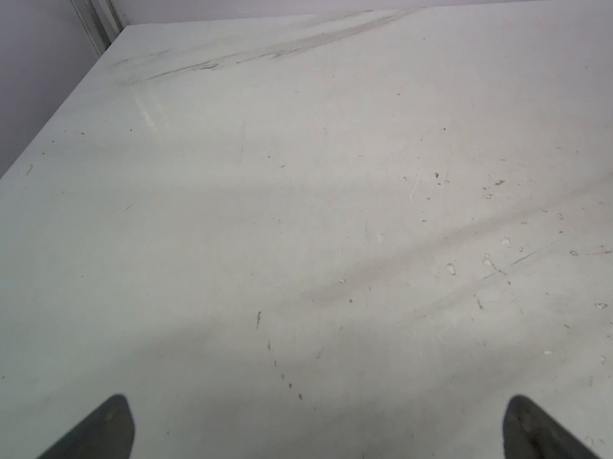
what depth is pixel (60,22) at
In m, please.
0.372 meters
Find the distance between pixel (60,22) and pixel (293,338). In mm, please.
397 millimeters
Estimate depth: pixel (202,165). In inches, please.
9.8 inches
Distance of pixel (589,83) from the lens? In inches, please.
10.0 inches
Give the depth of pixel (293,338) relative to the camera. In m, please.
0.172 meters
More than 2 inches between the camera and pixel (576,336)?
Yes
